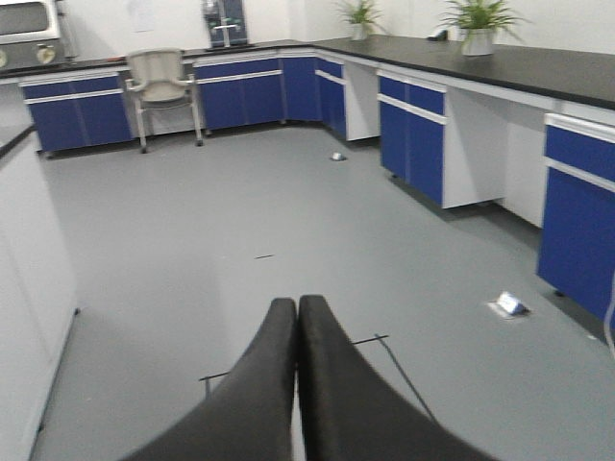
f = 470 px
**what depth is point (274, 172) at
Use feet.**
From the viewpoint of this photo, point (274, 172) is 10.6 feet away.

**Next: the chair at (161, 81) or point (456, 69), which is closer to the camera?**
Weighing the chair at (161, 81) against point (456, 69) for camera distance, the nearer is point (456, 69).

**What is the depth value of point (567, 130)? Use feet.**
Point (567, 130) lies at roughly 4.8 feet from the camera.

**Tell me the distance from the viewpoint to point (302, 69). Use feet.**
The camera sees point (302, 69) at a depth of 12.9 feet.

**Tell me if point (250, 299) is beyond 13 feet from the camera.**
no

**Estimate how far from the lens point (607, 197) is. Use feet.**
Measured from the camera, point (607, 197) is 4.5 feet away.

